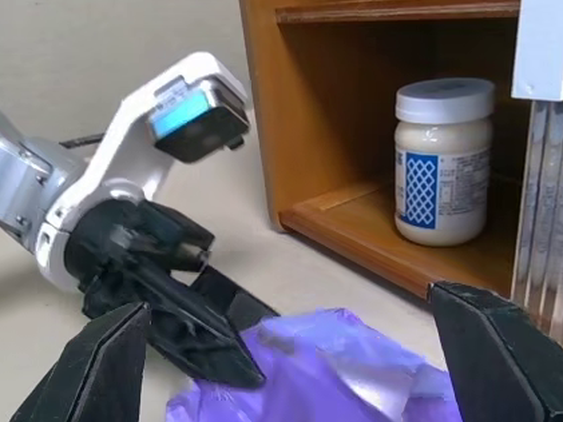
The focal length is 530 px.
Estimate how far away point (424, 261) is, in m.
0.284
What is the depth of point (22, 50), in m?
0.824
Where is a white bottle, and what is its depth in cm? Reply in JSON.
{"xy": [441, 135], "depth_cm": 27.0}
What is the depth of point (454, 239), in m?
0.290
